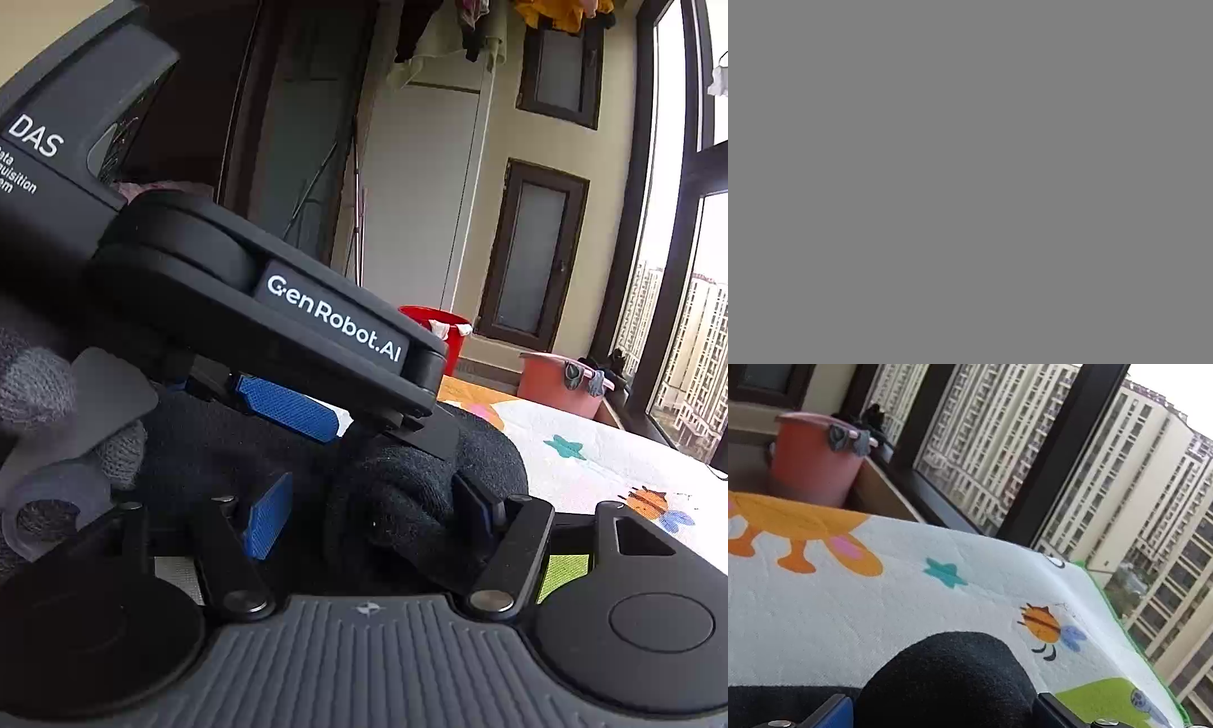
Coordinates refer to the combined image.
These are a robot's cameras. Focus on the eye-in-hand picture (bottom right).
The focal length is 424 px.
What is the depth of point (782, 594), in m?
0.282
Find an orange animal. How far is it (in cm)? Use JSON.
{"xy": [784, 526], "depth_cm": 35.7}
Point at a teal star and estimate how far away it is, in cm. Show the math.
Position in the image: (945, 573)
Edges: (924, 569), (962, 578)
Apparent size = √((962 - 924)² + (578 - 569)²) = 39 px
True size ≈ 3.8 cm
Distance from the camera = focal length × true size / apparent size = 424 × 3.8 / 39 = 41.3 cm
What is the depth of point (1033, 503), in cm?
104.3
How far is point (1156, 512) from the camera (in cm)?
89.1
